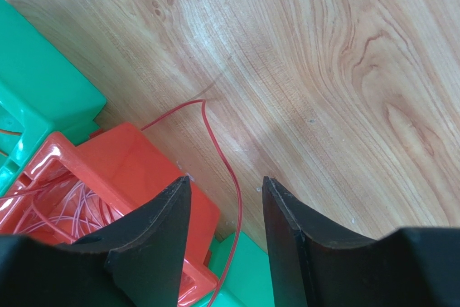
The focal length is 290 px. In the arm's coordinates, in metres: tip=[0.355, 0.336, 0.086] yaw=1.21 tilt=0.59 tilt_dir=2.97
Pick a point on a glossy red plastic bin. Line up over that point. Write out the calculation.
Glossy red plastic bin: pixel (118, 164)
Going straight down, the gripper lands at: (238, 144)
Offset right in the picture ≈ -0.068 m
Offset up in the picture ≈ 0.001 m
Picture right, in the arm's axes = (cos(yaw), sin(yaw)) = (cos(1.21), sin(1.21)) = (0.353, 0.936)
Picture up, in the arm's axes = (-sin(yaw), cos(yaw)) = (-0.936, 0.353)
Move = offset right * picture right + offset up * picture up = -0.068 * (0.353, 0.936) + 0.001 * (-0.936, 0.353) = (-0.025, -0.063) m
Target = tip + move = (0.355, 0.336) + (-0.025, -0.063) = (0.330, 0.273) m
Length of the move = sqrt((-0.025)^2 + (-0.063)^2) = 0.068 m
Lined up before the move (within 0.02 m)? 0.068 >= 0.02, so no
